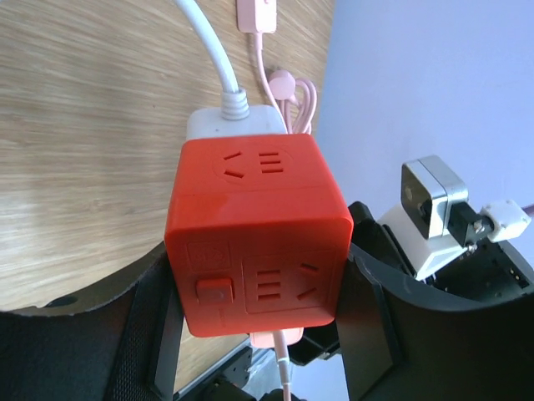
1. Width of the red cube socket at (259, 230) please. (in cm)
5.8 centimetres.
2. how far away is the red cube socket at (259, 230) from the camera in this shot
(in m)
0.099 metres.
